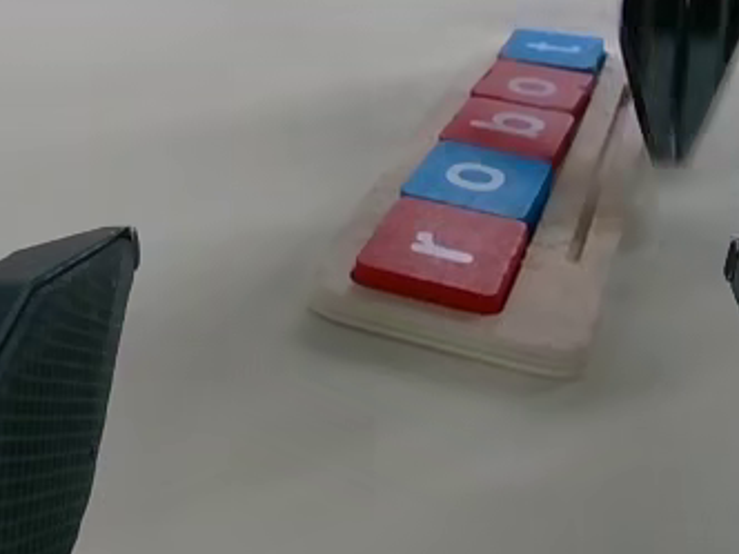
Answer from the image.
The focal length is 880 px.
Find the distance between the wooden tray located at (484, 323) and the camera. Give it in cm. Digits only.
17.8
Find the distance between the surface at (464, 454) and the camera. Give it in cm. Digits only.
15.9
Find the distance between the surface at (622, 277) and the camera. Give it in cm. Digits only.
20.4
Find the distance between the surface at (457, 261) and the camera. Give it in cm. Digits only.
18.4
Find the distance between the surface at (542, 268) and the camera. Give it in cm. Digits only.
19.3
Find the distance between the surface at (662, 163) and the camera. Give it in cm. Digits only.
22.9
